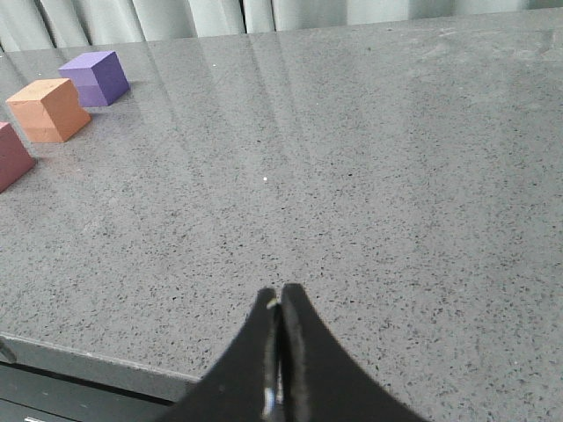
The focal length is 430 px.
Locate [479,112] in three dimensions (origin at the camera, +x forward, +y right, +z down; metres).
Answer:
(0.447, 0.206, -0.091)

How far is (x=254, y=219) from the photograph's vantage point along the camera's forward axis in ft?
1.243

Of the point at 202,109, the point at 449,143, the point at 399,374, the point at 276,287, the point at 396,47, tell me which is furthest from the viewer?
the point at 396,47

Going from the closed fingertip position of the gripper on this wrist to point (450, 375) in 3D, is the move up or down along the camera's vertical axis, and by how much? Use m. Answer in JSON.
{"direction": "down", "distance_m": 0.066}

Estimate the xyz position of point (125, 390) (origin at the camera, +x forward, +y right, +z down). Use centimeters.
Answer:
(31.3, -11.0, 13.6)

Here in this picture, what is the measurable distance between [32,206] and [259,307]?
0.444 meters

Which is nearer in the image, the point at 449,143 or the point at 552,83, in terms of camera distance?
the point at 449,143

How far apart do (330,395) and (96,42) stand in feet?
3.308

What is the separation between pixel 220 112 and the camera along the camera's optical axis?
55.8 cm

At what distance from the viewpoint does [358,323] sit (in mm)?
280

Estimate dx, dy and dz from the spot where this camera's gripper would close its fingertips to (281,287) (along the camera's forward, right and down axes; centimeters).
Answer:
(19.8, -0.1, 3.1)

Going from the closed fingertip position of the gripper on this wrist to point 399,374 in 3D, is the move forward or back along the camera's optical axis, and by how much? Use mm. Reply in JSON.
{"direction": "forward", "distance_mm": 133}

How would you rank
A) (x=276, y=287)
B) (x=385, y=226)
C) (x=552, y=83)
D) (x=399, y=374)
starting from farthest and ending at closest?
1. (x=552, y=83)
2. (x=385, y=226)
3. (x=276, y=287)
4. (x=399, y=374)

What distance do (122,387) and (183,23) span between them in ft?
2.358

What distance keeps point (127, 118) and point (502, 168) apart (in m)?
0.461

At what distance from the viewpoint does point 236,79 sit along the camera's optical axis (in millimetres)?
633

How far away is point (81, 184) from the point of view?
47.9 centimetres

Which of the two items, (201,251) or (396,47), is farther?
(396,47)

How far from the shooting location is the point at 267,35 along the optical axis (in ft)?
2.478

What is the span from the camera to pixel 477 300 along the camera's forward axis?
0.278m

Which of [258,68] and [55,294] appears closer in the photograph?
[55,294]

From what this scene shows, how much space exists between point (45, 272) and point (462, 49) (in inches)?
21.58

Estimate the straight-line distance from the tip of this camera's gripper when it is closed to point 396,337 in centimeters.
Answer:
17.4

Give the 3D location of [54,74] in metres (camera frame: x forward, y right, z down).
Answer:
(0.797, -0.408, -0.231)

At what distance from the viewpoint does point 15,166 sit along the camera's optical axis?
0.505 m

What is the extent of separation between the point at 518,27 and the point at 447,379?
53.7cm

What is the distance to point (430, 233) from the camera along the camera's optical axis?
32.9 centimetres
